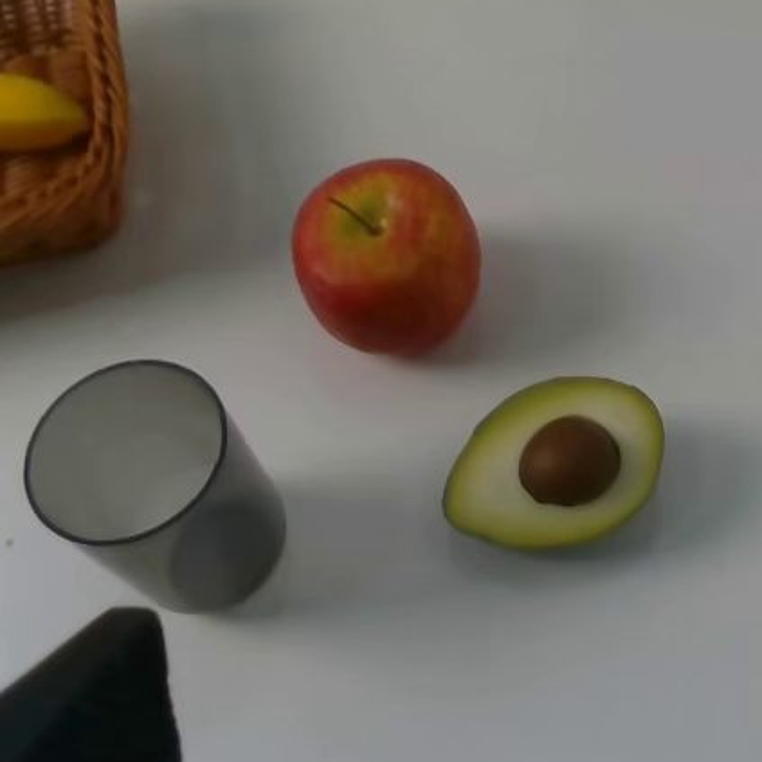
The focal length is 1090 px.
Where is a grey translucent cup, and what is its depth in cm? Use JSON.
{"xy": [152, 481], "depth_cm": 44.1}
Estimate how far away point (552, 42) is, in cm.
59.5
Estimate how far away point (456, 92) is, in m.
0.584
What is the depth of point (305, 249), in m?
0.456
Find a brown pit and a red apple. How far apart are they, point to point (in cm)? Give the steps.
Brown pit: at (557, 463), depth ≈ 42.0 cm
Red apple: at (386, 256), depth ≈ 44.6 cm
Offset across the image ≈ 10.7 cm
Depth offset = 44.6 - 42.0 = 2.6 cm
Straight-line distance = √(offset across the image² + depth offset²) = √(10.7² + 2.6²) = 11.0 cm
